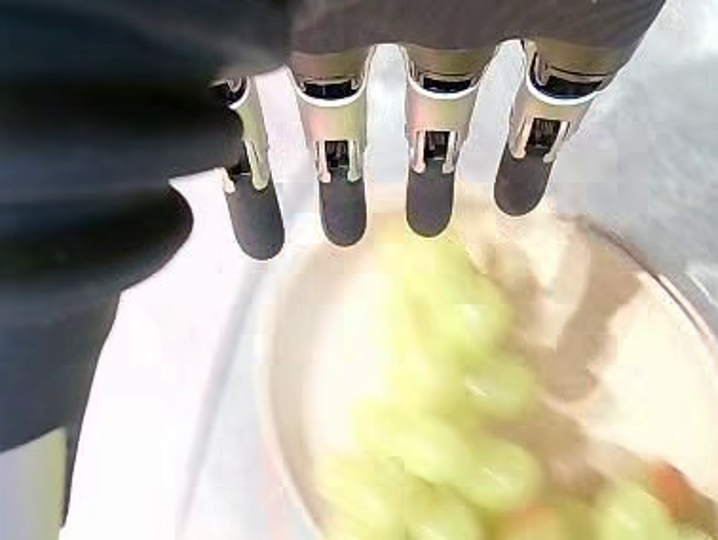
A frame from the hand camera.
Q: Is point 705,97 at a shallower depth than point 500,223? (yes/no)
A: No.
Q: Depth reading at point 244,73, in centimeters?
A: ~6.7 centimeters.
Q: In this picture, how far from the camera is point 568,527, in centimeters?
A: ~18.0 centimeters.
